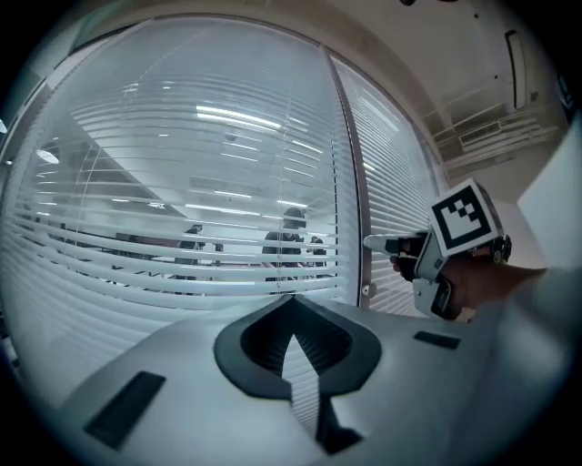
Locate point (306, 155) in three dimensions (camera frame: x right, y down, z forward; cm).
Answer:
(2.9, -14.8, 24.5)

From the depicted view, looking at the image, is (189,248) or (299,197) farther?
(299,197)

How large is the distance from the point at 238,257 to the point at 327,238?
15.8 centimetres

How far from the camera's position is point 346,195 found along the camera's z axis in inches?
10.71

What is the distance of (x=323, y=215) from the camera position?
0.821ft

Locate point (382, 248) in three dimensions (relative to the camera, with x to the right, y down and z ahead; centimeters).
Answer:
(14.5, 2.7, 19.6)

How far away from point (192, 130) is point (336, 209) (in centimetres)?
29.4

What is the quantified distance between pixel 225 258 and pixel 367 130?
0.520 meters

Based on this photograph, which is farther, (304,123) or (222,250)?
(304,123)

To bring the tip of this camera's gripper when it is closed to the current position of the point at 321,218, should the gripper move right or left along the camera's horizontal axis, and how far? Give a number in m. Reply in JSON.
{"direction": "right", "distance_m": 0.047}

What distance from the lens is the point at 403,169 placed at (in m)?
0.425

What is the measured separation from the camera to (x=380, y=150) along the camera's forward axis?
0.360m

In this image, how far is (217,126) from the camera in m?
0.181

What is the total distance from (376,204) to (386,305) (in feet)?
0.888

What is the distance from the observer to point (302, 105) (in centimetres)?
25.7

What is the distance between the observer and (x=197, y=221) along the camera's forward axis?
0.552ft

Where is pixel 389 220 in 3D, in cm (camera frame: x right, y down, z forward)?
(26.9, -3.0, 33.0)

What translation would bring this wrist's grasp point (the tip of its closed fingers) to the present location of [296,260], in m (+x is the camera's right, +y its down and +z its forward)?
(0.000, -0.006, 0.109)

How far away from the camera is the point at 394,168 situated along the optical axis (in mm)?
386

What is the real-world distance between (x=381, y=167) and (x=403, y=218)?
178 mm

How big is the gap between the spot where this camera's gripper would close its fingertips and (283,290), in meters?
0.104

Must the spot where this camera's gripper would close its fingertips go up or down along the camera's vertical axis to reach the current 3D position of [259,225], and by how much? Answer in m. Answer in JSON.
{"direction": "up", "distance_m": 0.063}

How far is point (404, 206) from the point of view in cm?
38.6

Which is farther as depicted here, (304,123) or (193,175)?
(304,123)

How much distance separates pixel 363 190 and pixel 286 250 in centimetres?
21.2
